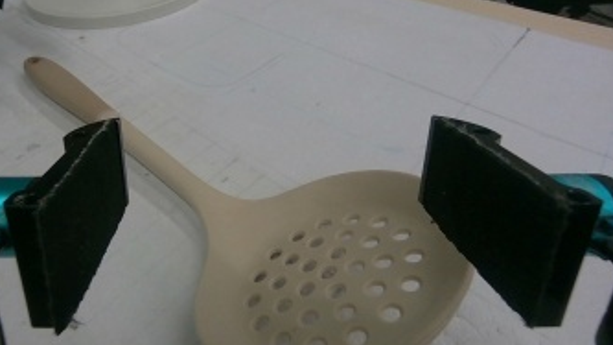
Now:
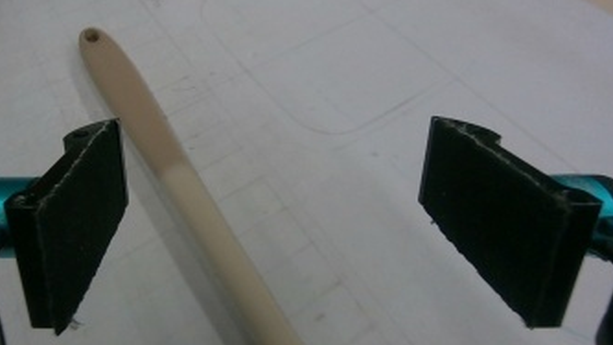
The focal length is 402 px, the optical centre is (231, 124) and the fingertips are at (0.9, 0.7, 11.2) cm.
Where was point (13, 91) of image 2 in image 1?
out of view
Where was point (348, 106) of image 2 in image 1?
[232, 69]
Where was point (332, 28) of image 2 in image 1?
[215, 32]
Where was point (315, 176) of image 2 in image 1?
[212, 109]
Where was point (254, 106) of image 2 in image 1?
[164, 81]
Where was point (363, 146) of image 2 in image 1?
[245, 88]
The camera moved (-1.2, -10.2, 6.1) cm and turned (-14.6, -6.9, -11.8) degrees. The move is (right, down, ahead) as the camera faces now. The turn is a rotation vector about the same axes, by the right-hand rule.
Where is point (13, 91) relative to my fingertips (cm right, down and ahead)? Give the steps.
In image 1: out of view, so can't triangulate
Depth by eye ≈ 23.2 cm
Right of the camera = (x - centre x) · depth / focal length = (13 - 231) · 23.2 / 402 = -12.6 cm
Down from the camera = (y - centre y) · depth / focal length = (91 - 124) · 23.2 / 402 = -1.9 cm
From the fingertips = (right, down, depth) - fingertips = (-12.6, -1.9, 23.2) - (0.9, 0.7, 11.2) = (-13.5, -2.6, 12.0) cm
Between the fingers? no
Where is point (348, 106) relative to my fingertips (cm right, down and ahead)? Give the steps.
In image 1: (232, 69)
Lens distortion: small
Without the rotation = (232, 69) rotated by (14.6, 6.9, 11.8) degrees = (306, -35)
Disparity in y = -35 - 106 = -141 px
Pixels from centre = -35 - 124 = -159 px
Depth = (focal length · move down - pixels from centre · move ahead) / disparity = (402 · (-10.2) - (-159) · 6.1) / (-141) = (-4100.4 - (-969.9)) / (-141) = -3130.5 / (-141) = 22.2 cm
Right of the camera = (x - centre x) · depth / focal length = (348 - 231) · 22.2 / 402 = 6.5 cm
Down from the camera = (y - centre y) · depth / focal length = (106 - 124) · 22.2 / 402 = -1.0 cm
From the fingertips = (right, down, depth) - fingertips = (6.5, -1.0, 22.2) - (0.9, 0.7, 11.2) = (5.6, -1.7, 11.0) cm
Between the fingers? no
